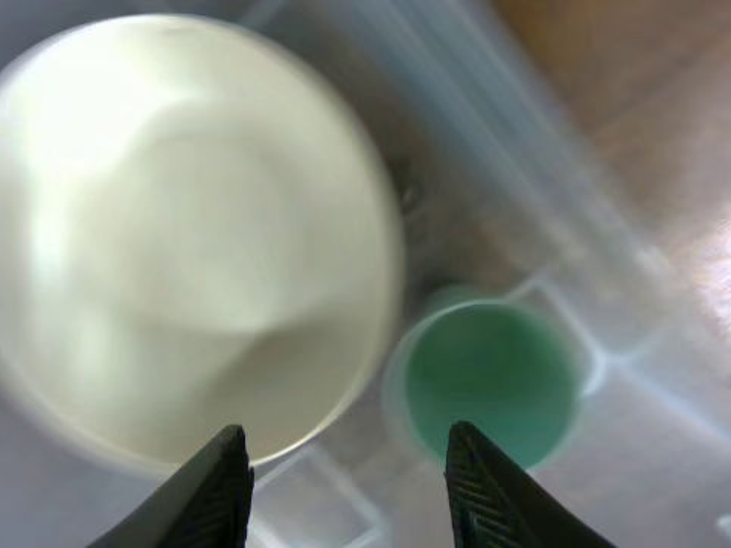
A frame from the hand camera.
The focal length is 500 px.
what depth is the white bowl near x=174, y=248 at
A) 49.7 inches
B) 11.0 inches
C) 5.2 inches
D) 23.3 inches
B
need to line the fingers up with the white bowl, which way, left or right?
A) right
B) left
B
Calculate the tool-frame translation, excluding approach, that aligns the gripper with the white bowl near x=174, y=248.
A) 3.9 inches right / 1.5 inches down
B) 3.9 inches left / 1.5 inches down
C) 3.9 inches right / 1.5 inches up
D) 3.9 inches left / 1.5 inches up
B
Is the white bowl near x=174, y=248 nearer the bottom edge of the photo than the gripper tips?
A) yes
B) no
B
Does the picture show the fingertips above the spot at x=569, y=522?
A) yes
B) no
A
